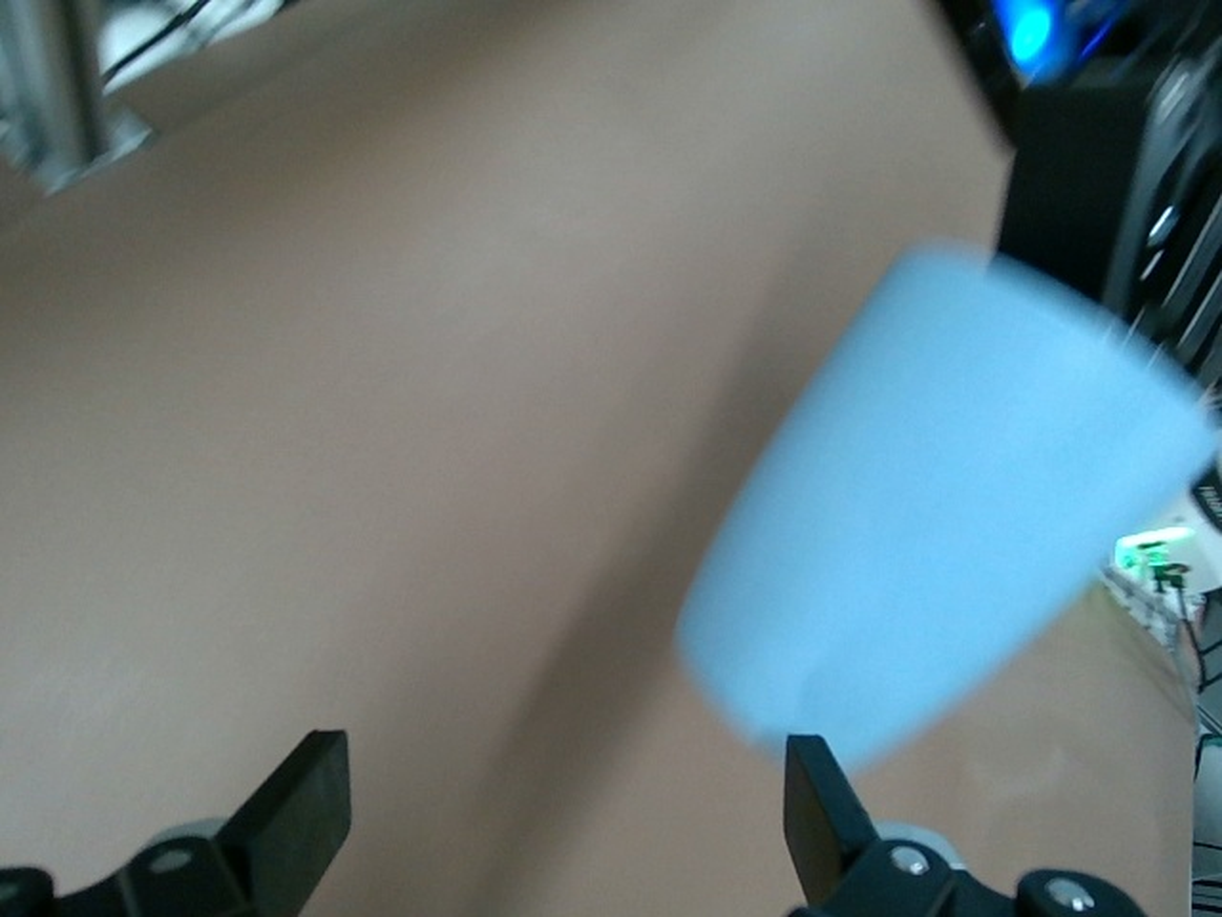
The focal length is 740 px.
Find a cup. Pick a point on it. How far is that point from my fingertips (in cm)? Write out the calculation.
Where the fingertips would meet: at (570, 746), depth ≈ 16.4 cm
Cup: at (936, 516), depth ≈ 18.5 cm
Forward = object depth − fingertip depth = 18.5 − 16.4 = 2.1 cm
Right of the fingertips ≈ 9.0 cm
Down from the fingertips ≈ -5.0 cm
Distance = √(forward² + right² + down²) = √(2.1² + 9.0² + (-5.0)²) = 10.5 cm
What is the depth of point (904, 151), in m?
0.985
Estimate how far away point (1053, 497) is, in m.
0.178
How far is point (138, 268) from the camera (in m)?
0.468
